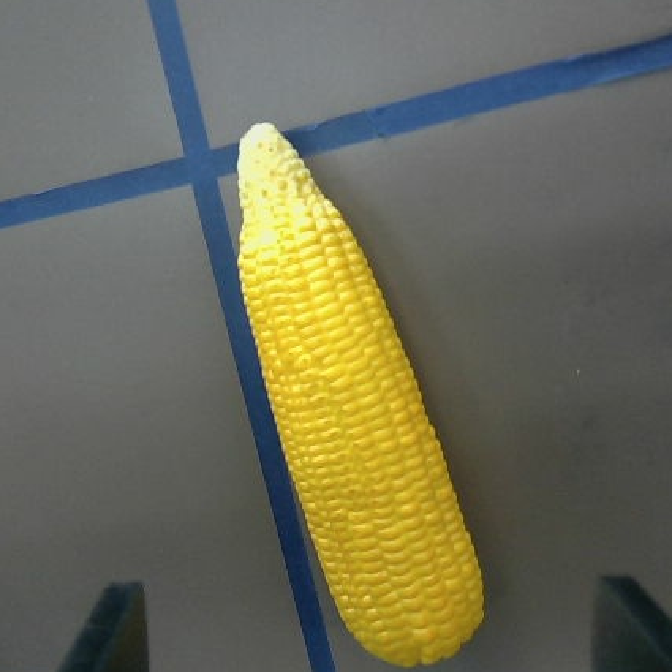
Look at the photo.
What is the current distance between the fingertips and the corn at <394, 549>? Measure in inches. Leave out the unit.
2.8
